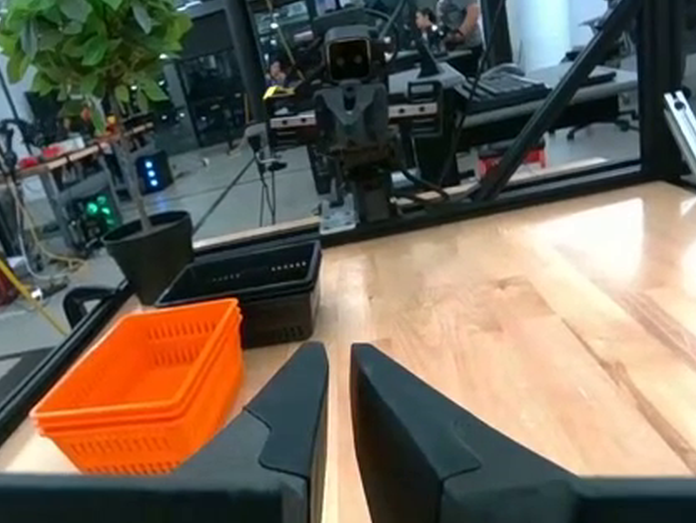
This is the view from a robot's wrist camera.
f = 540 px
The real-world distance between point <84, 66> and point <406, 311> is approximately 0.416 m.
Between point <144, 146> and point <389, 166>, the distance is 4.149 m.
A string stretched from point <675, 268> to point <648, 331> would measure 0.115 m.
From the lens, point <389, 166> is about 0.736 m away.
